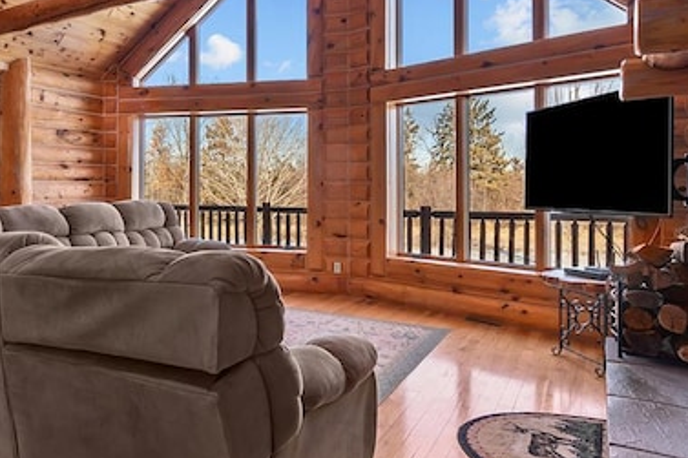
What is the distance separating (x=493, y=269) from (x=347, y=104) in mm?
2145

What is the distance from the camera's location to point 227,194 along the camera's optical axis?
6617 mm

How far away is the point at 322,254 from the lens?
20.2ft

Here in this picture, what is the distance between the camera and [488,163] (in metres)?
5.39

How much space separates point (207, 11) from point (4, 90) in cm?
246

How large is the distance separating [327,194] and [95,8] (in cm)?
289

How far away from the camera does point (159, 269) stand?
124 cm

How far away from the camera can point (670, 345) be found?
2602mm

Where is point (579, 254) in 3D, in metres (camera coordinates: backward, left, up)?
(-5.17, -1.93, -0.20)

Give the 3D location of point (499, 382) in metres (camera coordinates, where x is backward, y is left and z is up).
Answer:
(-3.61, -0.89, -0.90)

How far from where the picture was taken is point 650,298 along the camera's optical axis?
103 inches

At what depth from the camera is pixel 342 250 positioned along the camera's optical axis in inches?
240

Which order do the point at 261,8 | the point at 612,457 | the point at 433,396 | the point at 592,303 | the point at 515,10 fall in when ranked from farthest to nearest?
1. the point at 261,8
2. the point at 515,10
3. the point at 592,303
4. the point at 433,396
5. the point at 612,457

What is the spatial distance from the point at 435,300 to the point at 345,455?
372 centimetres

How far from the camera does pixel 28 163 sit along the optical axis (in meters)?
5.86

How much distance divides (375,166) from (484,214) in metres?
1.14

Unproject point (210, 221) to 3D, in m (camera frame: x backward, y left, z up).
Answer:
(-6.68, 1.60, 0.09)

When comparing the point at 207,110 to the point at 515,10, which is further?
the point at 207,110

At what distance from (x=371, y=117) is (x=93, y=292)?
15.7 feet

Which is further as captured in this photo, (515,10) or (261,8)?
(261,8)

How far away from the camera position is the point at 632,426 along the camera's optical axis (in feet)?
6.45

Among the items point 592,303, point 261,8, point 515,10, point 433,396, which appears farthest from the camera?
point 261,8

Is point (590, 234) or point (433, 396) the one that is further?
point (590, 234)
